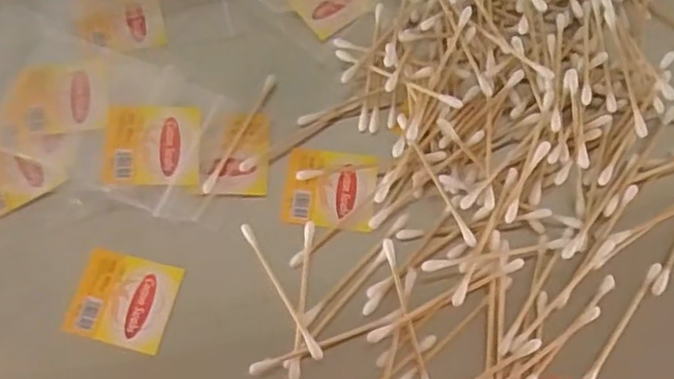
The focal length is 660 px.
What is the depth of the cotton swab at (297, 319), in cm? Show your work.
Edges: (241, 224), (320, 359)
Real size ~ 6.9 cm
Size in the image = sqrt((320 - 241)**2 + (359 - 224)**2) = 156 px
Depth = focal length * real size / size in the image = 660 * 6.9 / 156 = 29.2 cm
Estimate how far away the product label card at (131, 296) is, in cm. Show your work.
Edges: (76, 287), (170, 313)
Real size ~ 4.3 cm
Size in the image = sqrt((170 - 76)**2 + (313 - 287)**2) = 98 px
Depth = focal length * real size / size in the image = 660 * 4.3 / 98 = 29.0 cm
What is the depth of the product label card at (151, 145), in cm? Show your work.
Edges: (103, 151), (199, 151)
Real size ~ 4.5 cm
Size in the image = 199 - 103 = 96 px
Depth = focal length * real size / size in the image = 660 * 4.5 / 96 = 30.9 cm
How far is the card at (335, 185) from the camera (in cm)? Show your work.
Edges: (285, 177), (376, 187)
Real size ~ 4.4 cm
Size in the image = sqrt((376 - 285)**2 + (187 - 177)**2) = 92 px
Depth = focal length * real size / size in the image = 660 * 4.4 / 92 = 31.6 cm
